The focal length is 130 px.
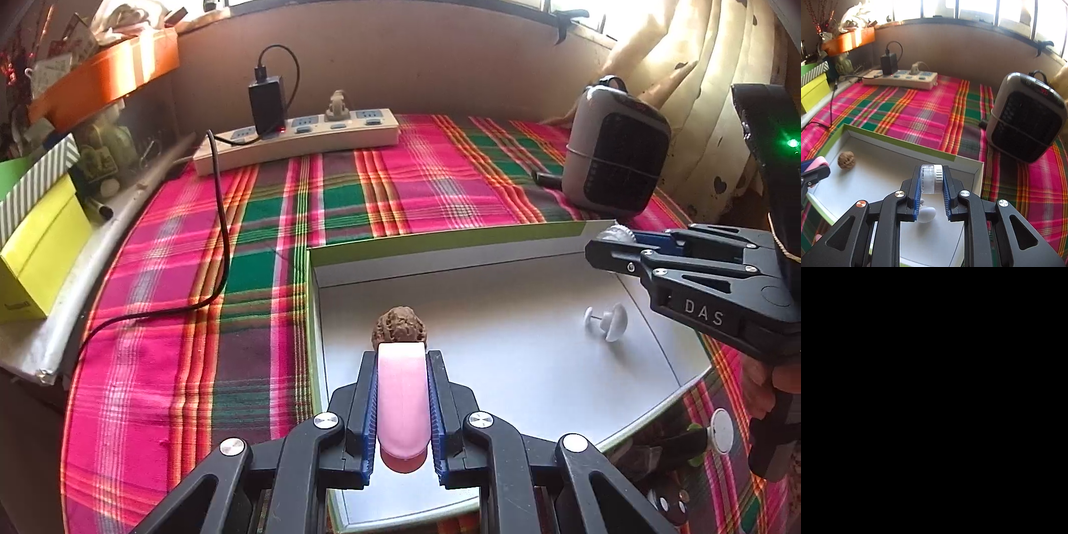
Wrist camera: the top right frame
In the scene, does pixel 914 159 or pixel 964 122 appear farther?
pixel 964 122

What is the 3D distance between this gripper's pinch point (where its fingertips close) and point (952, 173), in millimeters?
55

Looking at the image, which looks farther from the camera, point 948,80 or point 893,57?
point 948,80

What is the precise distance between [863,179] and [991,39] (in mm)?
508

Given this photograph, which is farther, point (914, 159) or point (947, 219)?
point (914, 159)

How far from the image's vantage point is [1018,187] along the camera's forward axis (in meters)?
0.156

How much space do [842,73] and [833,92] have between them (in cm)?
12.5

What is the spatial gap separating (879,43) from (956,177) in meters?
0.624

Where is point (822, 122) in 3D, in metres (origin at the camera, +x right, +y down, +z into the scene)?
(-0.299, -0.034, 0.238)

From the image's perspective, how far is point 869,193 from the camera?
5.67 inches

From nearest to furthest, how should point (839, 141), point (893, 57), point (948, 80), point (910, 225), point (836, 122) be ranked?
point (910, 225), point (839, 141), point (836, 122), point (893, 57), point (948, 80)

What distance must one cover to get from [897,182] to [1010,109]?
0.182 metres

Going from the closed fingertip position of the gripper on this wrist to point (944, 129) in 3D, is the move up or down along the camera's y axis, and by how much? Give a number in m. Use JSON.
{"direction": "up", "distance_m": 0.048}

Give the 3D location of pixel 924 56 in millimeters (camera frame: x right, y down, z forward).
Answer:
(-38, -309, 441)

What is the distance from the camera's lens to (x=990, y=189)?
15.7 cm

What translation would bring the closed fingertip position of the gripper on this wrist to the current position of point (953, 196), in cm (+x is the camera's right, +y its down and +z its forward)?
(1.5, -0.3, -5.8)

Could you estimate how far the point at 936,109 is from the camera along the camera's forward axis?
0.272 meters

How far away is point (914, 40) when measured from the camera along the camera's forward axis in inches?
15.79

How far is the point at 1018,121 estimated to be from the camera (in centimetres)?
14.5

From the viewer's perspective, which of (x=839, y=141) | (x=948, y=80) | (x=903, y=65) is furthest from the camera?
(x=903, y=65)

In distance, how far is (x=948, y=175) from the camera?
97mm

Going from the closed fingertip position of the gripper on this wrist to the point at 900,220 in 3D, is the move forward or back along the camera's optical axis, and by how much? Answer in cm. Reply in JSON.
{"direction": "back", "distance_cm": 6.9}

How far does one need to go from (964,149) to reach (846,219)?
0.186 m

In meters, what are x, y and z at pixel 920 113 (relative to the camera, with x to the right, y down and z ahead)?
(-0.029, -0.041, 0.258)

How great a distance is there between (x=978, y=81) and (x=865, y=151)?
1.414ft

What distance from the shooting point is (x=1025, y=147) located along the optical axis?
0.157 meters

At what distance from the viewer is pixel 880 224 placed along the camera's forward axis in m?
0.045
